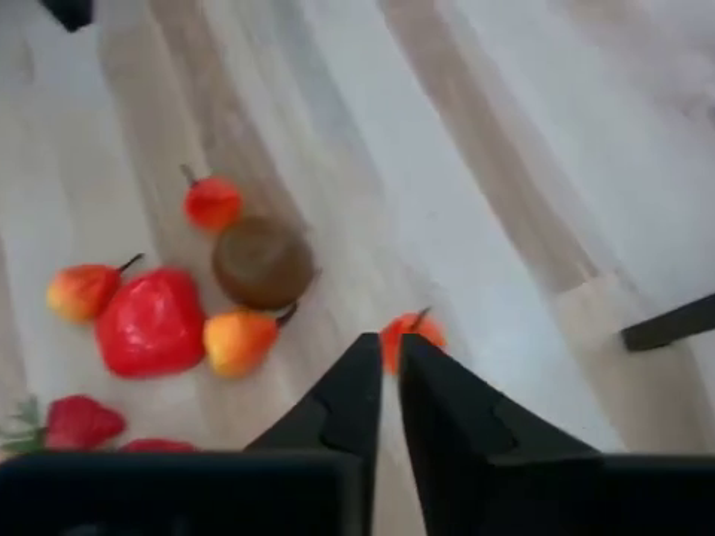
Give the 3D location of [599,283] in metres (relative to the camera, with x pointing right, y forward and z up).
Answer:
(0.118, 0.237, -0.008)

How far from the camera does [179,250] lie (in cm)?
26.6

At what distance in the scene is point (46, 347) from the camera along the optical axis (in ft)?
0.843

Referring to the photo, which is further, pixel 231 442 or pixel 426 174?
pixel 426 174

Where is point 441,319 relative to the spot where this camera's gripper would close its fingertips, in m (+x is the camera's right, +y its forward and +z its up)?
(0.034, 0.131, -0.007)

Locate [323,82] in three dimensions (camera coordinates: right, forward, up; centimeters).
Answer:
(-2.0, 28.8, 11.1)

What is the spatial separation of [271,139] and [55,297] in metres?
0.142

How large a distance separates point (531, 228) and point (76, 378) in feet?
0.821

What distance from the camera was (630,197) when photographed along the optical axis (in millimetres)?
248

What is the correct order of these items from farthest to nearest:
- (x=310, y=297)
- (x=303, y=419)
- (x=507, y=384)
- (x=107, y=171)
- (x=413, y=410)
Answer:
(x=107, y=171) > (x=310, y=297) > (x=507, y=384) > (x=413, y=410) > (x=303, y=419)

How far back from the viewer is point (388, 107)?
27.8 centimetres

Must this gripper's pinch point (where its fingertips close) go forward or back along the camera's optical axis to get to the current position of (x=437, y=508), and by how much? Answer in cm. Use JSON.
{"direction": "back", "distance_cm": 3.4}

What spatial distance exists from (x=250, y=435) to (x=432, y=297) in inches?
4.43

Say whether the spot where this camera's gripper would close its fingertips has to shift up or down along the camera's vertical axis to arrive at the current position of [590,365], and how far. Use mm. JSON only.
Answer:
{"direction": "down", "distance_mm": 27}

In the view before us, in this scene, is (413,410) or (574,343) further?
(574,343)

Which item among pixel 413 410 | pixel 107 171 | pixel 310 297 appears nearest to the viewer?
pixel 413 410

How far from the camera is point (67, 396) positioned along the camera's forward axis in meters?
0.227

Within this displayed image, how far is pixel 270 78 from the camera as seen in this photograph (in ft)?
0.960

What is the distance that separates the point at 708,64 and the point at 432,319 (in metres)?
0.206

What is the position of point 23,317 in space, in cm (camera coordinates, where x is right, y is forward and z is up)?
(-18.7, 26.3, -2.8)

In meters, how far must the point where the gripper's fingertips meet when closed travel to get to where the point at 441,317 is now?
0.136

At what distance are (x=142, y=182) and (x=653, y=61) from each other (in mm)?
297

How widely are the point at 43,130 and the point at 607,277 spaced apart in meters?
0.339

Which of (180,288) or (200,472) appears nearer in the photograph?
(200,472)

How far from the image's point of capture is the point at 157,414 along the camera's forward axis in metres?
0.241

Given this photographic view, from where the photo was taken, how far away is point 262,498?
3.5 cm

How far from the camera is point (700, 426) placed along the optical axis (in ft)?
0.705
